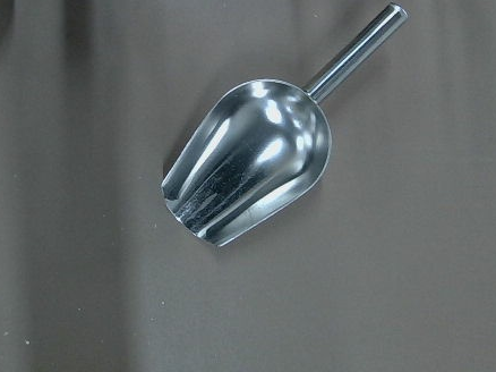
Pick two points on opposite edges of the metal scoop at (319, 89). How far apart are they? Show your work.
Actual span ≈ 23.8 cm
Edge pixels: (185, 224), (401, 8)
Span in pixels = √((401 - 185)² + (224 - 8)²) = 305 px
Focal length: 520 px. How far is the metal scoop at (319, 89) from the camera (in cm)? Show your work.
Distance = focal length × actual span / span in pixels = 520 × 23.8 / 305 = 40.6 cm
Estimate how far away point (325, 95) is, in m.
0.408
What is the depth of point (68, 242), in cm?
44.1
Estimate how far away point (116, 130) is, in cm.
44.5
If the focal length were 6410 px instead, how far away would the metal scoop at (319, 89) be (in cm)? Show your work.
Distance = focal length × actual span / span in pixels = 6410 × 23.8 / 305 = 500.2 cm
